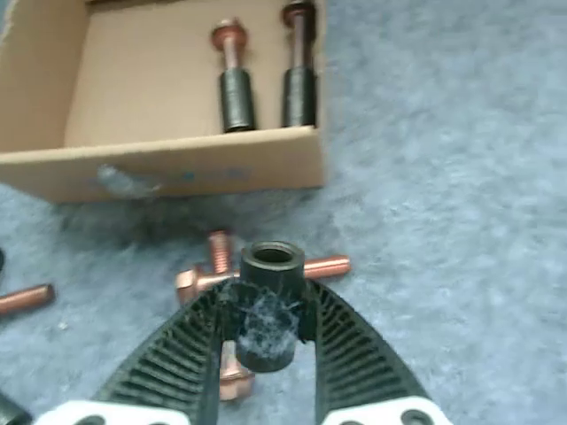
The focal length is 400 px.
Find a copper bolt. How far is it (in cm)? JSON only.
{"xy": [229, 35], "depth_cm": 21.2}
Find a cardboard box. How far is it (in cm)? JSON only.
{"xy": [109, 83], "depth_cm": 23.6}
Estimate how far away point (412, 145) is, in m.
0.193
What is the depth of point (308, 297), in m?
0.113
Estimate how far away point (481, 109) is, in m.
0.192
